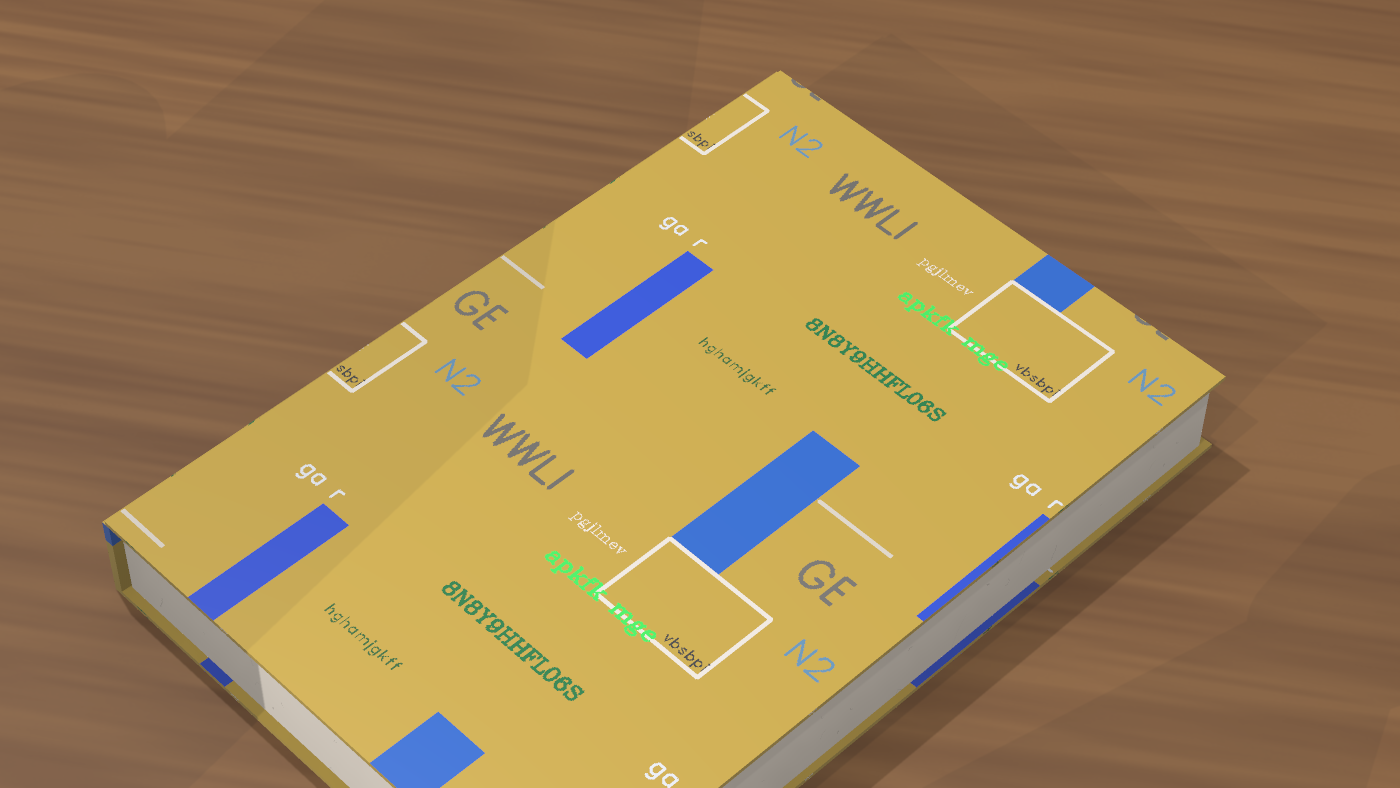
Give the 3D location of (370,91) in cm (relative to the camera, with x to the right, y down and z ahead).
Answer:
(-6.9, -6.4, 66.0)

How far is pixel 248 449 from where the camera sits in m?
0.567

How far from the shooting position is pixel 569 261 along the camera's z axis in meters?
0.599

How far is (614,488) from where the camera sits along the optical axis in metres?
0.562

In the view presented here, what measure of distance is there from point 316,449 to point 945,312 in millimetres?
121

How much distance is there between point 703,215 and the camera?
1.995 feet

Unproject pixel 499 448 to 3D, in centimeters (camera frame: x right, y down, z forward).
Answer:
(-3.6, 1.0, 56.8)

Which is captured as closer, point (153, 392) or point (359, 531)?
point (359, 531)

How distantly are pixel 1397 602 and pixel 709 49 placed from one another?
194 mm

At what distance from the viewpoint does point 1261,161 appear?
649 millimetres

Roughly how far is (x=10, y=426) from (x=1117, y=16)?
25.1cm

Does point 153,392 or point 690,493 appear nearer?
point 690,493

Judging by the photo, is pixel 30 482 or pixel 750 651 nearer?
pixel 750 651

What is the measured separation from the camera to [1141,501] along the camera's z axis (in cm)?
58.6

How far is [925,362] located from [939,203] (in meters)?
0.042

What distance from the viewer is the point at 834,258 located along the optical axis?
60.1 cm

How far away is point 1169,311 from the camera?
620mm

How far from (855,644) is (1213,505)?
3.43 inches

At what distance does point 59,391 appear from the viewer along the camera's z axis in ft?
1.978

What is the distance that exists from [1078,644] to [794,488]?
0.192ft

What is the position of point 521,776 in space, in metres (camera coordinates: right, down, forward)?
(-0.030, 0.063, 0.520)
